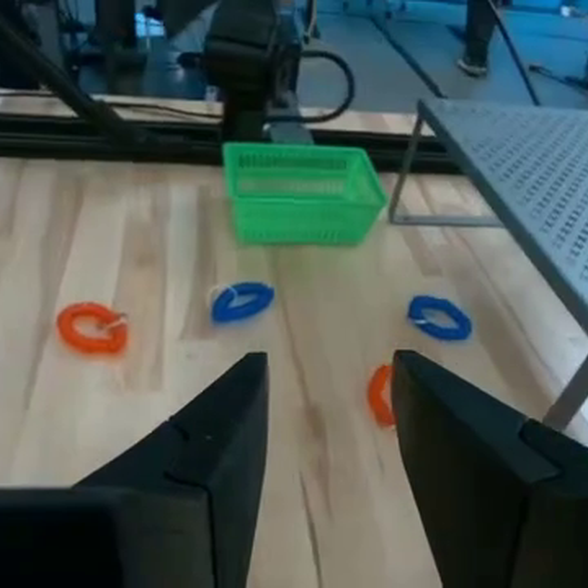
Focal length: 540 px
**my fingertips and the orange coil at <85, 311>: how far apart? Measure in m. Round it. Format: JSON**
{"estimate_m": 0.35}

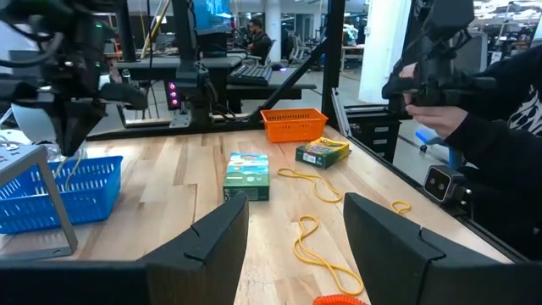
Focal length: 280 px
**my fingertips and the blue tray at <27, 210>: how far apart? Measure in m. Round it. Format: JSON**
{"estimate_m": 0.40}

